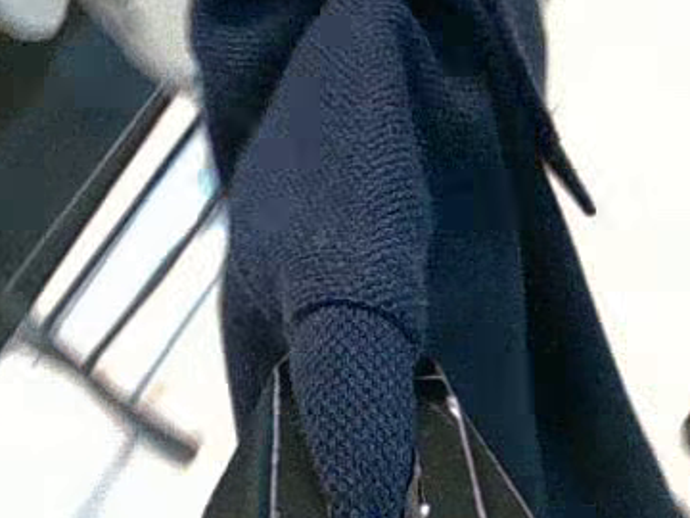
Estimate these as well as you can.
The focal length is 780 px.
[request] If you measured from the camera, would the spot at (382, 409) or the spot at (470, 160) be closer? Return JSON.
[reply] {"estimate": "spot at (382, 409)"}
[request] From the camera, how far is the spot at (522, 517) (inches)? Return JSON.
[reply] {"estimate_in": 2.9}
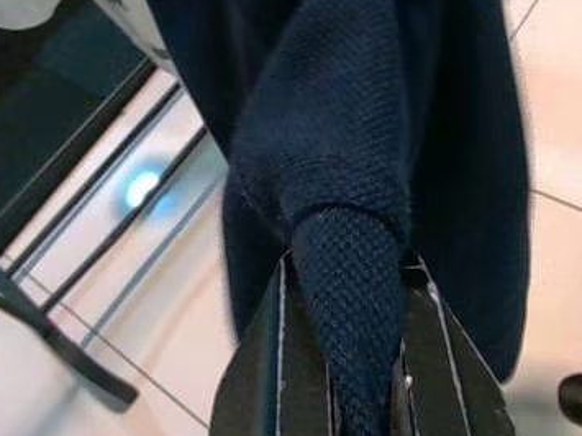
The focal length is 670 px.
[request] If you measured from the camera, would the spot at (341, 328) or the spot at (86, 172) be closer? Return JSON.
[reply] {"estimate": "spot at (341, 328)"}
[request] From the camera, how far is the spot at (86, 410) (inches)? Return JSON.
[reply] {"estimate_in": 40.7}
